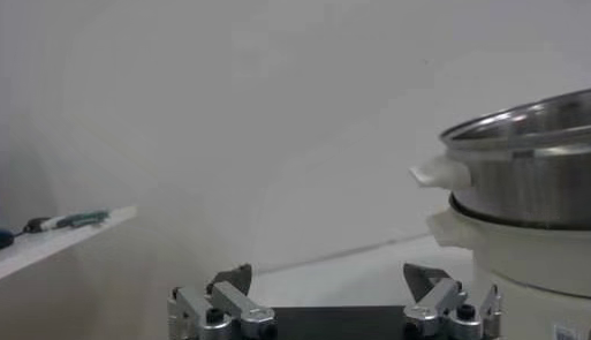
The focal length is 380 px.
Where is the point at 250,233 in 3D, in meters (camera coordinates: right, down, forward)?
(-0.092, 0.131, 0.781)

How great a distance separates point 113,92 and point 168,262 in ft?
1.203

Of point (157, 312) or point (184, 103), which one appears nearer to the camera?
point (184, 103)

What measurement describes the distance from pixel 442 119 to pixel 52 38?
0.785 metres

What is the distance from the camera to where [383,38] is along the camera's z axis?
693 mm

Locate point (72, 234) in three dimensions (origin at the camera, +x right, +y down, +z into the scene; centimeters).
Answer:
(-32.0, 9.3, 54.7)

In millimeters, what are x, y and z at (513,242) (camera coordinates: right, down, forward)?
(182, 61, 307)

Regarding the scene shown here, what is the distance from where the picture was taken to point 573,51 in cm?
65.2

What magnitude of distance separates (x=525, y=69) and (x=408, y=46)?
214 millimetres

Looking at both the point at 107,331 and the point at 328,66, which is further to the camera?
the point at 107,331

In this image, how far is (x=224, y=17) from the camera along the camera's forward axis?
0.727 meters

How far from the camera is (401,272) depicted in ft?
2.000

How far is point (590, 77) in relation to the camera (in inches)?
25.73

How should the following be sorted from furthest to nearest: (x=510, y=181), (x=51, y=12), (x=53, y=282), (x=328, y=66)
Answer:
1. (x=53, y=282)
2. (x=51, y=12)
3. (x=328, y=66)
4. (x=510, y=181)

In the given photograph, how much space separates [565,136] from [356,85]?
1.584ft

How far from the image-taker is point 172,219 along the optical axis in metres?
0.798

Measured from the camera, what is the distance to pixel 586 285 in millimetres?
268

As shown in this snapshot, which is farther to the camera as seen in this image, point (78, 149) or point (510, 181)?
point (78, 149)

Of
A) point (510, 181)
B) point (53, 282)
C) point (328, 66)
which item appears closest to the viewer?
point (510, 181)

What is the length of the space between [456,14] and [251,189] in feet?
1.643

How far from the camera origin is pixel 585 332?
10.76 inches

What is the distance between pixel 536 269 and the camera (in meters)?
0.296

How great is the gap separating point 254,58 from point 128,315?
24.50 inches
